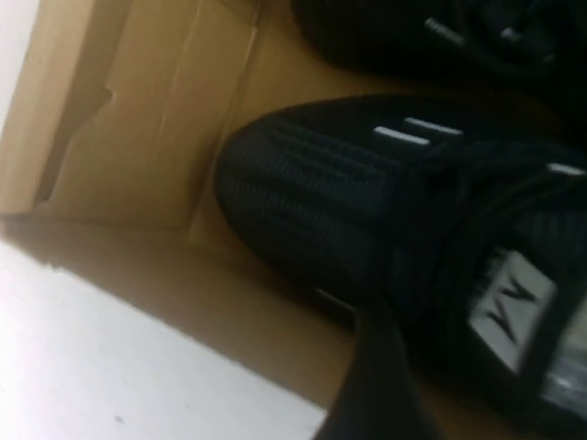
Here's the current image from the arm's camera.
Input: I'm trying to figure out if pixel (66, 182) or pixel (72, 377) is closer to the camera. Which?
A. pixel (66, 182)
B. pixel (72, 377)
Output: A
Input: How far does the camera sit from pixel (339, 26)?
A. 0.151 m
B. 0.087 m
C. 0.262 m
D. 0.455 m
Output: C
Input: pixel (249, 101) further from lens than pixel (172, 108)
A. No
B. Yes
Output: B
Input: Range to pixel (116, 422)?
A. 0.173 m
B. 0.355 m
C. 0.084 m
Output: B
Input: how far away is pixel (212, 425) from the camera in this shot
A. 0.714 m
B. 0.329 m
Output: B
